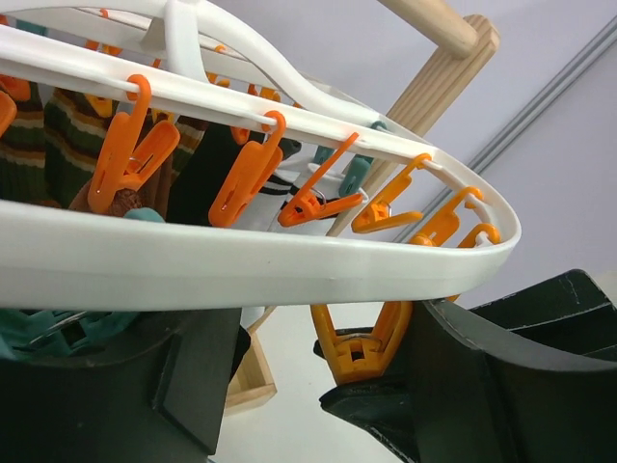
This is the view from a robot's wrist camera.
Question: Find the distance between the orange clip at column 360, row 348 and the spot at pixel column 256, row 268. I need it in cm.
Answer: Roughly 7.2 cm in a straight line.

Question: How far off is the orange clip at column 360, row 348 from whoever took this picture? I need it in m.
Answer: The orange clip at column 360, row 348 sits about 0.138 m away.

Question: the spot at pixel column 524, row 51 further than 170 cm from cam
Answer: No.

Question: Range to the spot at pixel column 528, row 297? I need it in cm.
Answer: The depth is 16.7 cm.

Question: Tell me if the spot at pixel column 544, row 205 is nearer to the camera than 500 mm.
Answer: No.

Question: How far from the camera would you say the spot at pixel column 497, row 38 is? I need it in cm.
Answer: Estimated at 32.5 cm.

